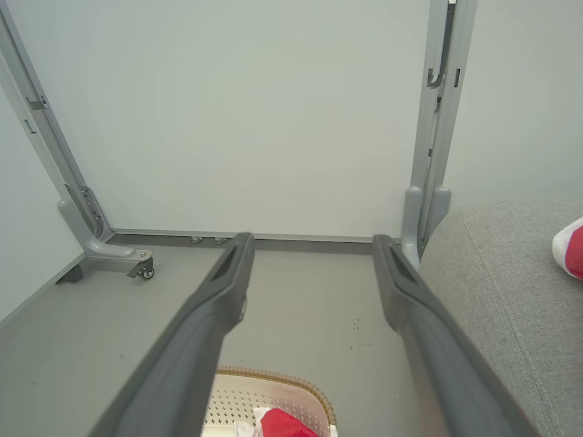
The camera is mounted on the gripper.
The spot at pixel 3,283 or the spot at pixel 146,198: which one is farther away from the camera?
The spot at pixel 146,198.
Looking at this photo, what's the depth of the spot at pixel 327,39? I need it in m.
0.602 metres.
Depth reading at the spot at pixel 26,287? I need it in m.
0.739 metres.
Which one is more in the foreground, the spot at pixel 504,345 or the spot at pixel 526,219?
The spot at pixel 504,345.
